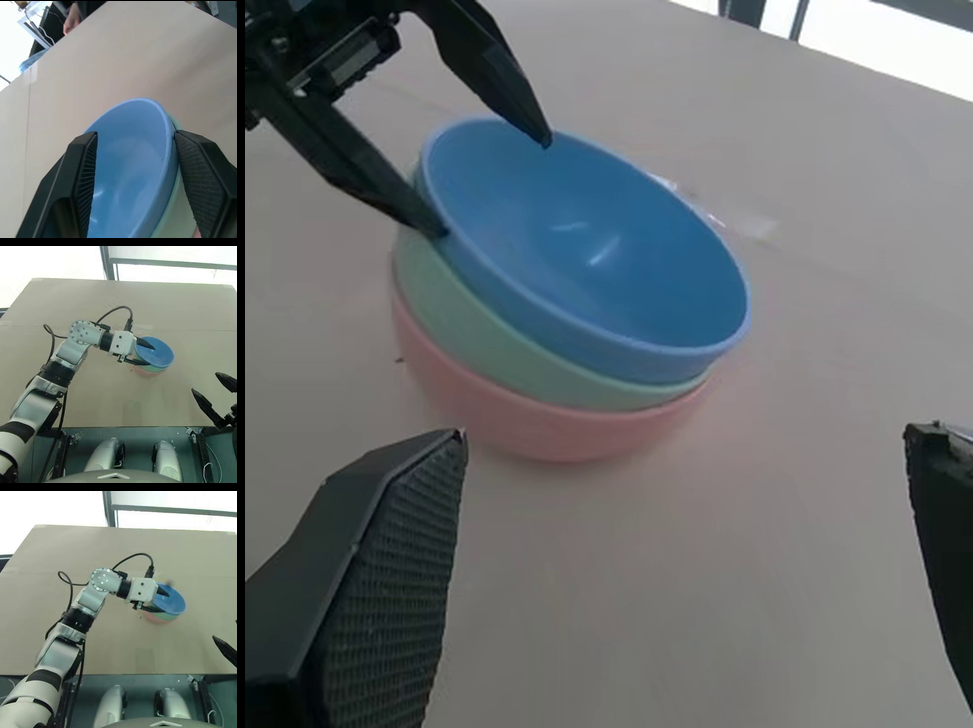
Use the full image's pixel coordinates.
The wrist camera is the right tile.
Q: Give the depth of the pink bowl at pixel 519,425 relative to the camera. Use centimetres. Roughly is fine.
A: 26 centimetres
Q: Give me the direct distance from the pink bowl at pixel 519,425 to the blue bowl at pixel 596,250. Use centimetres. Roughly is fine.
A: 11 centimetres
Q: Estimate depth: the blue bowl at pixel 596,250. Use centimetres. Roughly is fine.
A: 34 centimetres
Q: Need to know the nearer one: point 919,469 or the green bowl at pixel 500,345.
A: Point 919,469
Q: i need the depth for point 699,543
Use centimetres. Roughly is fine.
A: 27 centimetres
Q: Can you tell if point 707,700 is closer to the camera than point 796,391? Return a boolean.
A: True
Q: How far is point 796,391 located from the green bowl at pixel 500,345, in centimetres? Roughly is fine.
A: 16 centimetres
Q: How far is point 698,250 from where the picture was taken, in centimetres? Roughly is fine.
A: 32 centimetres
